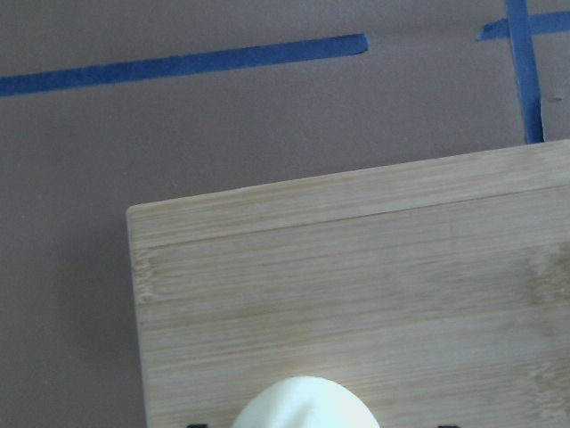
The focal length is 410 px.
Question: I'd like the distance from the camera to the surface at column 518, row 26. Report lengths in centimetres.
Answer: 20 centimetres, roughly.

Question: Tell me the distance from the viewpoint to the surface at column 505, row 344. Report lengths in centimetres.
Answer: It's roughly 17 centimetres from the lens.

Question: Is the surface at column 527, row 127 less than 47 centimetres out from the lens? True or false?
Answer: True.

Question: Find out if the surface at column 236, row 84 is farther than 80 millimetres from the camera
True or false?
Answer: True.

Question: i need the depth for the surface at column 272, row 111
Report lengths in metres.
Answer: Somewhere near 0.20 metres.

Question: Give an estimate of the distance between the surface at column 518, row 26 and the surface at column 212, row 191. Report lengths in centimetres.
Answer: I get 17 centimetres.

